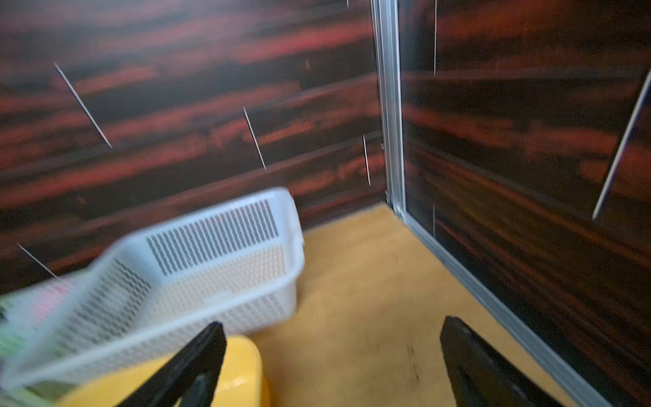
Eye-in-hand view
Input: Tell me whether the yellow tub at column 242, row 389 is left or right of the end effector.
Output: left
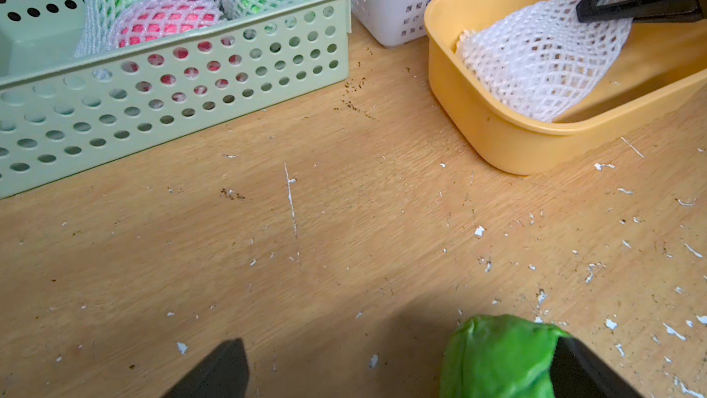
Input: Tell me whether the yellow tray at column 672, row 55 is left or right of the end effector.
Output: right
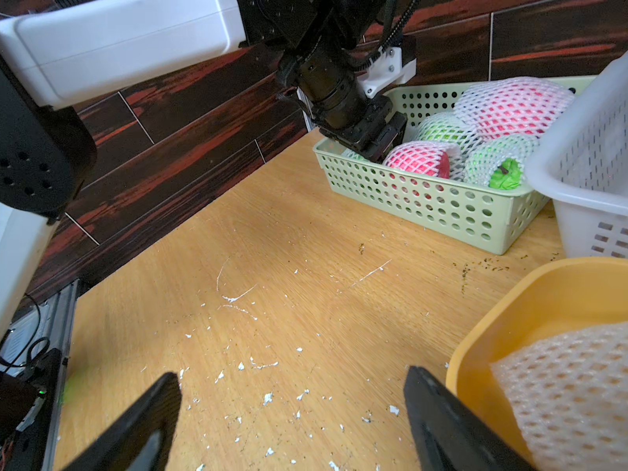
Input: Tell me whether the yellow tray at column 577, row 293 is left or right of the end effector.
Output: right
